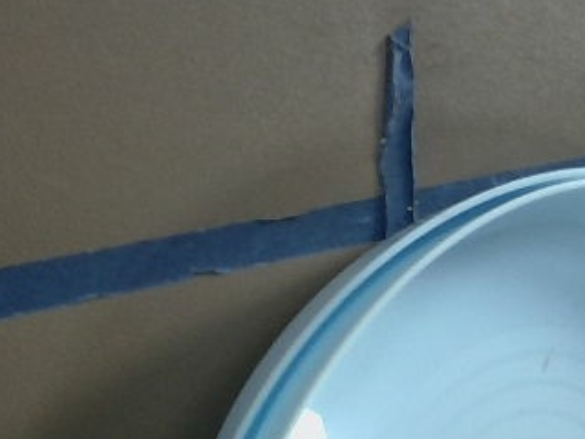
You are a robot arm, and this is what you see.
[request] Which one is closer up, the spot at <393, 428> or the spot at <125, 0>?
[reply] That would be the spot at <125, 0>.
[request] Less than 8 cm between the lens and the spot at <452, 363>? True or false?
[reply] False.
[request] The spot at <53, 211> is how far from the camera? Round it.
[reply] It's about 16 cm away.
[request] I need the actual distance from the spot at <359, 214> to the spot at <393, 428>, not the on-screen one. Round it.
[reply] Around 5 cm.
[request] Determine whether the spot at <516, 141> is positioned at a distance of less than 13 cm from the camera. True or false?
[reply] False.
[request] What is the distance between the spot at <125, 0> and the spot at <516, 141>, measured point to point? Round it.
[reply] 10 cm or so.
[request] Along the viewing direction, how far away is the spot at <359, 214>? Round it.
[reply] That's 20 cm.
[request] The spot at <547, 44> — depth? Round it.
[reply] 22 cm, roughly.
